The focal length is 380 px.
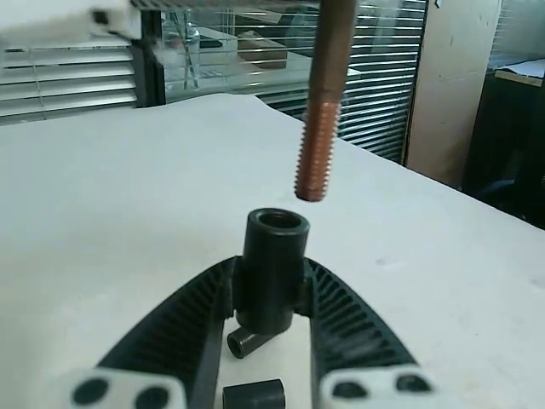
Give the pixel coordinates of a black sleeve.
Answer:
(274, 267)

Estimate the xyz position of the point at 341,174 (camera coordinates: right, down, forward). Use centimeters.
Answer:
(8.2, -4.1, 51.6)

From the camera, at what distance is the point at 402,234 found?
0.400m

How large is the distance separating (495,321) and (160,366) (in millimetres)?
299

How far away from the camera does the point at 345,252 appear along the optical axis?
0.367 m

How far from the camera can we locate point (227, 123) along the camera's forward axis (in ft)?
2.191

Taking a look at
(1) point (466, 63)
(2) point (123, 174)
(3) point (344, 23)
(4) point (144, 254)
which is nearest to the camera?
(3) point (344, 23)

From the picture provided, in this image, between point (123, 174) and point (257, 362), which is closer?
point (257, 362)

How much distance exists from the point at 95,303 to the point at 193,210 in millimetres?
150

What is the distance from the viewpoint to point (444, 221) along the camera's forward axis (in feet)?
1.410

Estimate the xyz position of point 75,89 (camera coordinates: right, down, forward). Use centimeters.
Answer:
(-39.8, -22.3, 74.9)

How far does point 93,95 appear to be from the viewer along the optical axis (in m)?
0.775

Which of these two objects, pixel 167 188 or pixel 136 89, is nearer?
pixel 167 188

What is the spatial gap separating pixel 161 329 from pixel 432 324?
25.5cm

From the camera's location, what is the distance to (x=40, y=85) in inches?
27.82

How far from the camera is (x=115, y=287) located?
1.025ft

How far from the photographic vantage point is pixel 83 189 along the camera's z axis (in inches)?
17.46

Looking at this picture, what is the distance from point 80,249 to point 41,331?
9.6cm
